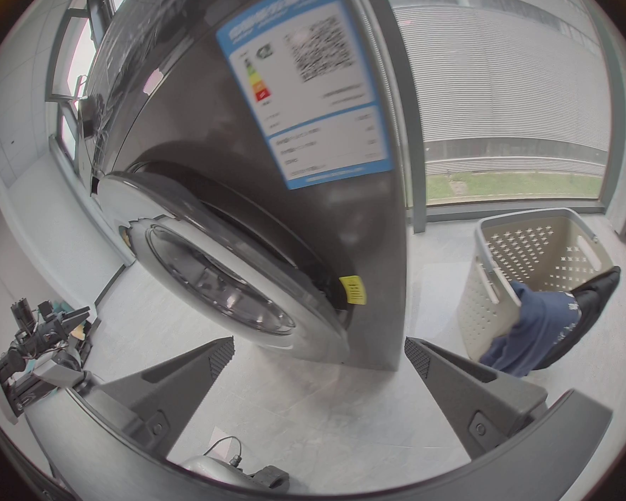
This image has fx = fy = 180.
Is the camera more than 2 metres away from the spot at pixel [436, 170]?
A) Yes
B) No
B) No

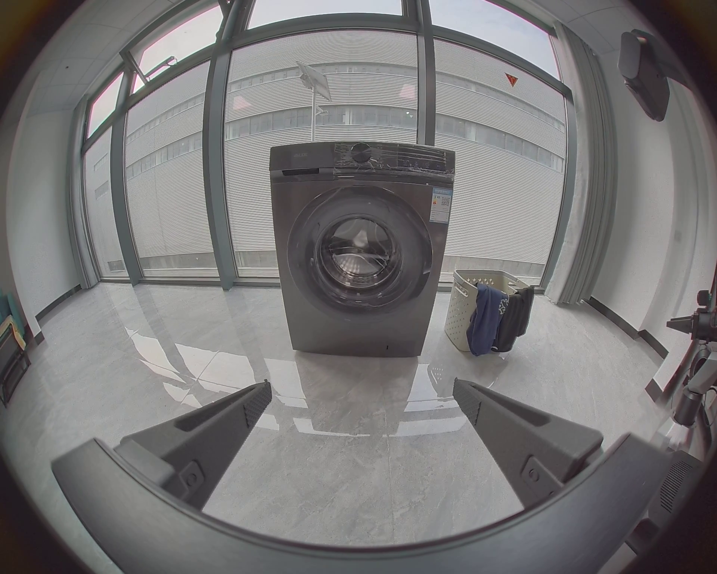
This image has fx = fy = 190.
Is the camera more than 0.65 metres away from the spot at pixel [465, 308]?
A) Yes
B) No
A) Yes

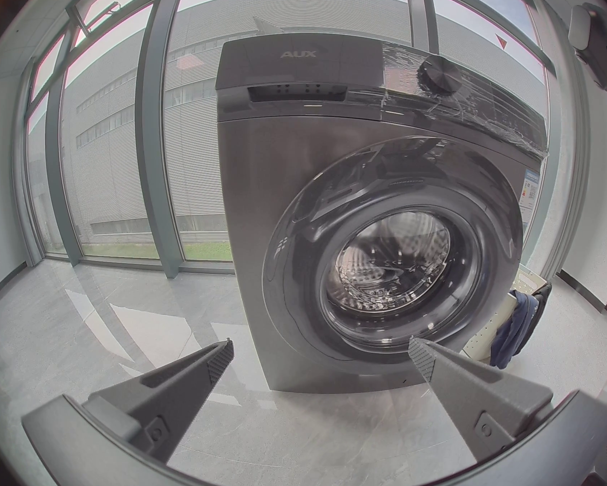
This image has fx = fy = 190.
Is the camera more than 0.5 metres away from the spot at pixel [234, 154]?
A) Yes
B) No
B) No

